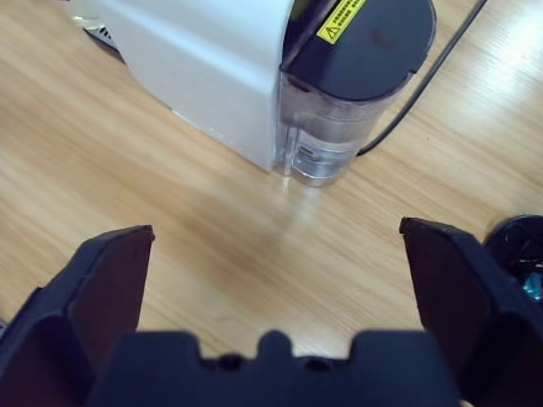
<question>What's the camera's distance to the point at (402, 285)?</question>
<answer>Around 361 mm.</answer>
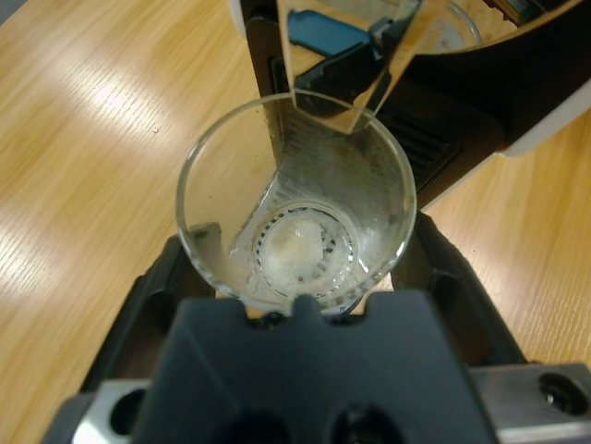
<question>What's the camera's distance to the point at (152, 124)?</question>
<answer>Around 213 mm.</answer>
